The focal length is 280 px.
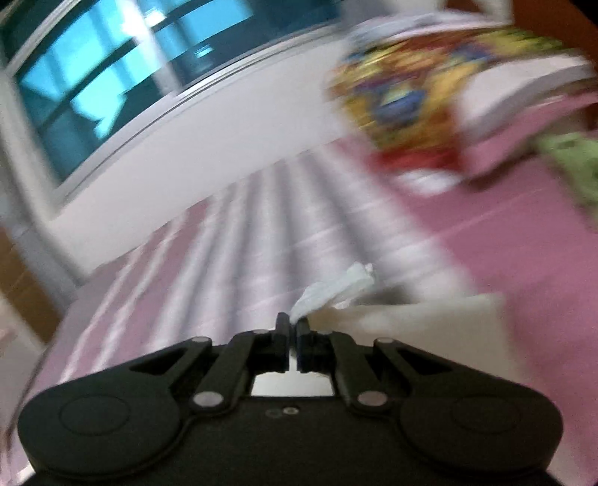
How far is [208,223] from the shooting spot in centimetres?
82.4

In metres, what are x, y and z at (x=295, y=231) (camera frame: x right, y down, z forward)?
(0.007, -0.040, 0.522)

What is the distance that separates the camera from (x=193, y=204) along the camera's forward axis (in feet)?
3.583

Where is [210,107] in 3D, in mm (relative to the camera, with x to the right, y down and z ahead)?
(-307, -552, 918)

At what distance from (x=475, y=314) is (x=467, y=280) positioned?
4.7 centimetres

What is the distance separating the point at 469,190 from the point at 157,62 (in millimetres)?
1177

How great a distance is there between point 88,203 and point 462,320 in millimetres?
1397

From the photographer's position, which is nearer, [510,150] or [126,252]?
[510,150]

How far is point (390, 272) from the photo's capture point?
0.324 meters

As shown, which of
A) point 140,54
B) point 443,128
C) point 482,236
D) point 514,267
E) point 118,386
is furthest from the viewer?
point 140,54

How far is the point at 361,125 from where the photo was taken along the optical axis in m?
0.532

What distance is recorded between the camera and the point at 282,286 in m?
0.399

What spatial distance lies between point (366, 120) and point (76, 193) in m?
1.282

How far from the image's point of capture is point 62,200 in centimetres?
103.9

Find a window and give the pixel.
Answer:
(112,75)

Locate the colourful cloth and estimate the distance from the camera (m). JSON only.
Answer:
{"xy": [404, 97], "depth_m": 0.369}

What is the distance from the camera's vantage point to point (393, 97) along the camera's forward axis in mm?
394

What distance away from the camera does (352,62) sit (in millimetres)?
579

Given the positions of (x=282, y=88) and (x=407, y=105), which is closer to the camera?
(x=407, y=105)
